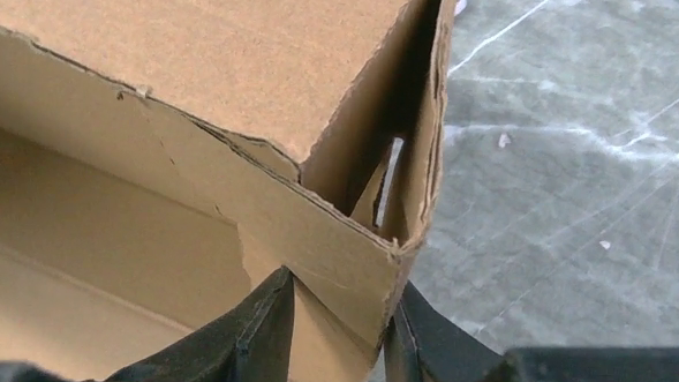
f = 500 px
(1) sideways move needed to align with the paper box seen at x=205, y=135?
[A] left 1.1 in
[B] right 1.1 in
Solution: [A] left 1.1 in
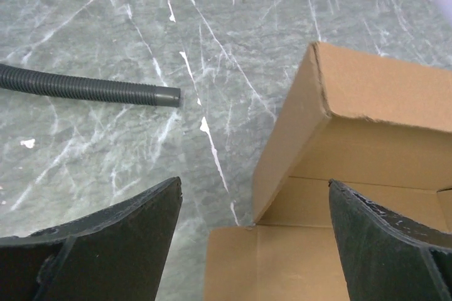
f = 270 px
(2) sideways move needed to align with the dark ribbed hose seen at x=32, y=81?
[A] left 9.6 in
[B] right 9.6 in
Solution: [A] left 9.6 in
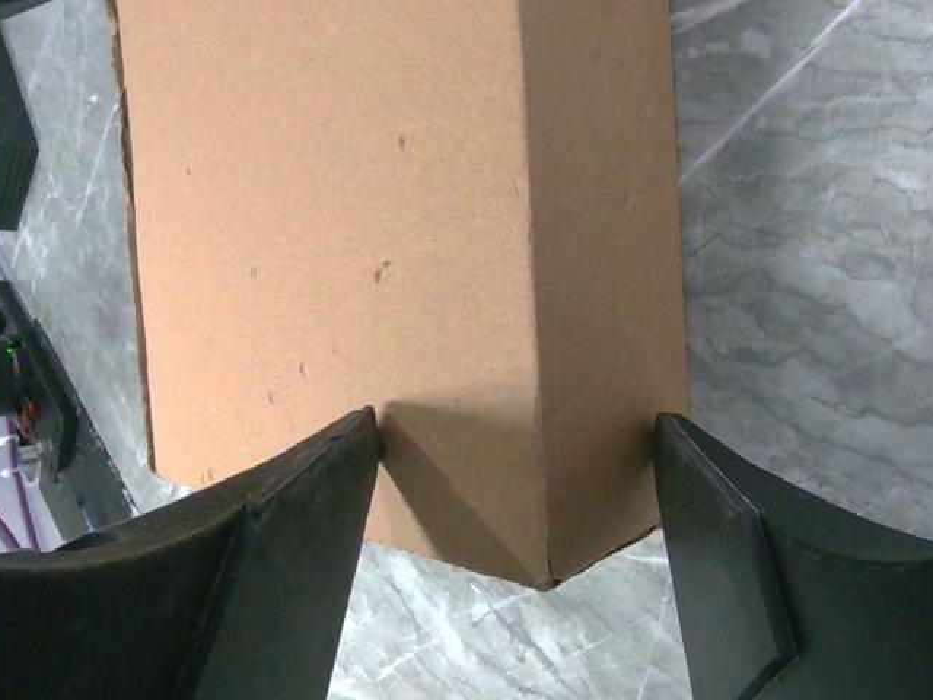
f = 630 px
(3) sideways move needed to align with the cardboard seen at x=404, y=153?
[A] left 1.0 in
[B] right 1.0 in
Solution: [A] left 1.0 in
